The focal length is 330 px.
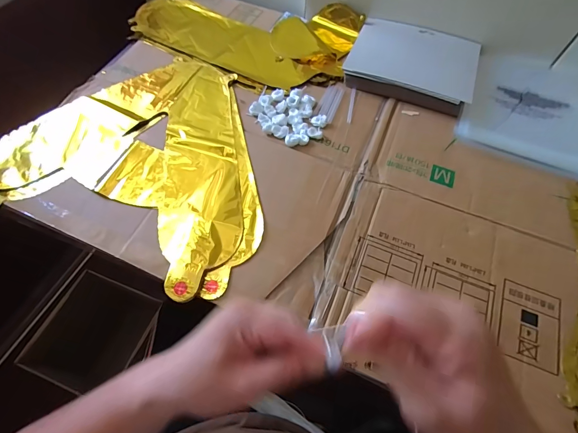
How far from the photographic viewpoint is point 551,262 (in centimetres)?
43.0

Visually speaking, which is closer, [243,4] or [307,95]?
[307,95]

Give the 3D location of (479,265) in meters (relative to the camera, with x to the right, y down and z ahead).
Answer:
(0.239, 0.062, 0.420)

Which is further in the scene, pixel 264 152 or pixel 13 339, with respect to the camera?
pixel 13 339

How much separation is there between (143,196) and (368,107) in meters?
0.38

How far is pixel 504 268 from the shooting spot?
1.384 feet

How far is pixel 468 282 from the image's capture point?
0.41 meters

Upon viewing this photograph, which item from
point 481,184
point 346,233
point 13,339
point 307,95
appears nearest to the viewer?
point 346,233

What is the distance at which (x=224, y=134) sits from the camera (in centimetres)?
50.0

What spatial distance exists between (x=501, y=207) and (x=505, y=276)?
10.3cm

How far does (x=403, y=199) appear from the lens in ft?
1.51

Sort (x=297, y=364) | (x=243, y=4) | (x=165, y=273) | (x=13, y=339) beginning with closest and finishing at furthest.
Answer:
(x=297, y=364), (x=165, y=273), (x=243, y=4), (x=13, y=339)

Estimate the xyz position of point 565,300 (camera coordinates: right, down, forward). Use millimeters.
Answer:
(333, 101, 403)

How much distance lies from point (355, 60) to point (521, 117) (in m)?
0.29

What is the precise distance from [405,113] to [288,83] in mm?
205

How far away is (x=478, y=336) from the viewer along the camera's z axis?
0.522ft

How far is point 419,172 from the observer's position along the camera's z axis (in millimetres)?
486

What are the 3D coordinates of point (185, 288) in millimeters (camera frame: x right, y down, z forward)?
(-120, 83, 380)

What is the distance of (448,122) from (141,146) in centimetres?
48.3

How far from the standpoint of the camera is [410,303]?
0.535 feet

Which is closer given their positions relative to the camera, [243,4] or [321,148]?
[321,148]

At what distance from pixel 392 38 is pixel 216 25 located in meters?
0.34

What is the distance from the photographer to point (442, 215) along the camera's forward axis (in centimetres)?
45.0
